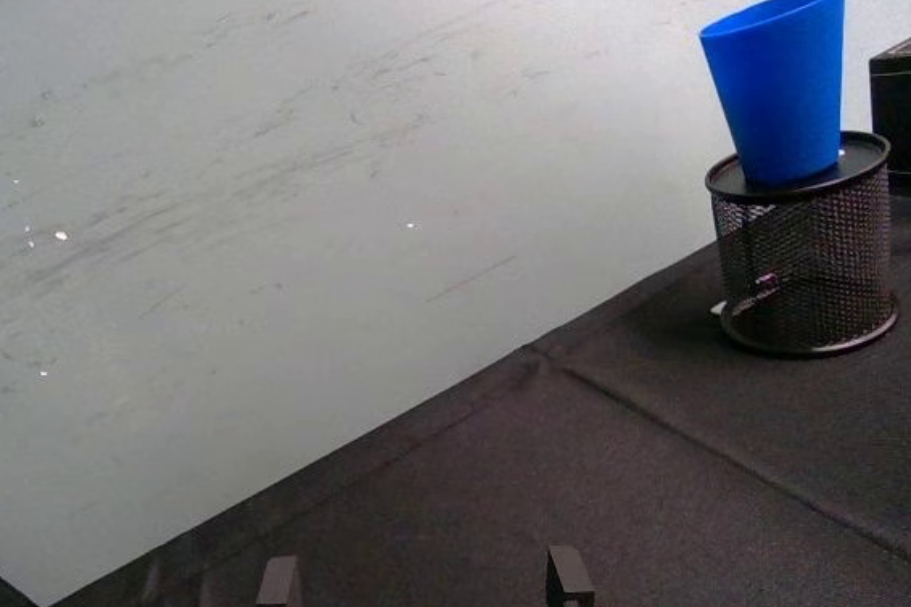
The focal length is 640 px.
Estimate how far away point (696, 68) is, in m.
0.75
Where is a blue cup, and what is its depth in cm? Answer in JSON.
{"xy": [773, 52], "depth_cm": 29.3}
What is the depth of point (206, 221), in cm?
63.3
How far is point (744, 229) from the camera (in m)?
0.35
